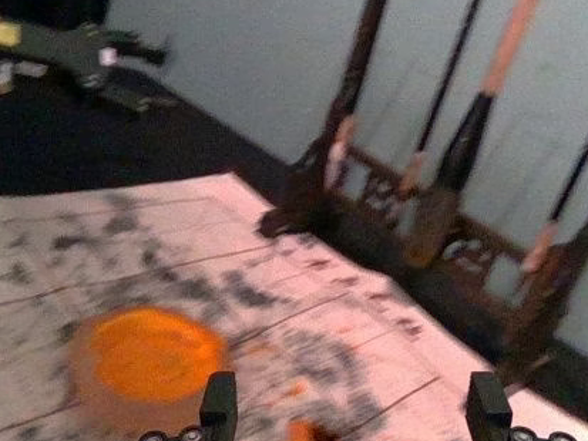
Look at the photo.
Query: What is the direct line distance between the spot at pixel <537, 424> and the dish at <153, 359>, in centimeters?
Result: Around 26.3 centimeters, point to point.
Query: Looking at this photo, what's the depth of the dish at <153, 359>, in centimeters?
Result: I'd say 34.3 centimeters.
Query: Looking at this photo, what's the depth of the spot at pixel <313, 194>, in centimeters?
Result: 53.9 centimeters from the camera.
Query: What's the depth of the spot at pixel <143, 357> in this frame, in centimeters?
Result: It's about 34.2 centimeters away.
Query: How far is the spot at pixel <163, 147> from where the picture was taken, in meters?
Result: Looks like 0.679 meters.
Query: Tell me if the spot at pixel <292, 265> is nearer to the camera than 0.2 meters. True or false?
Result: False.
